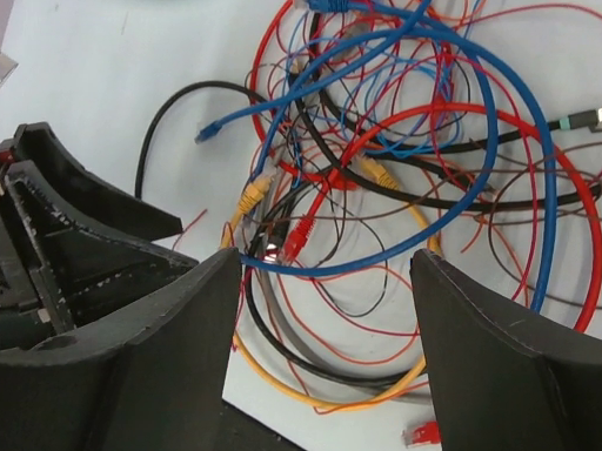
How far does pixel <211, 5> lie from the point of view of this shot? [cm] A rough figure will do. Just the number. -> 45
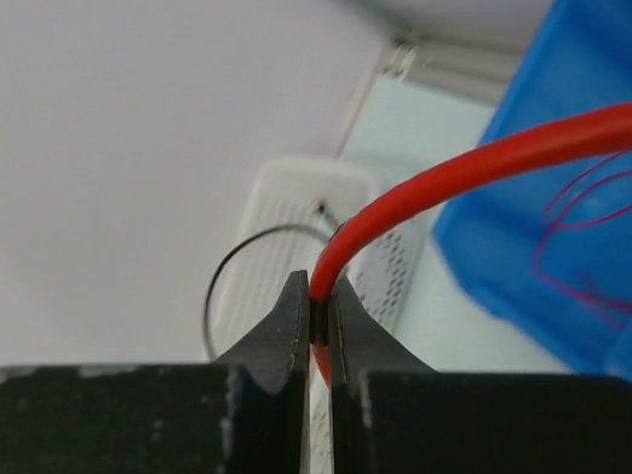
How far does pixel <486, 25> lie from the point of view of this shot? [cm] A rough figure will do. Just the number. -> 50
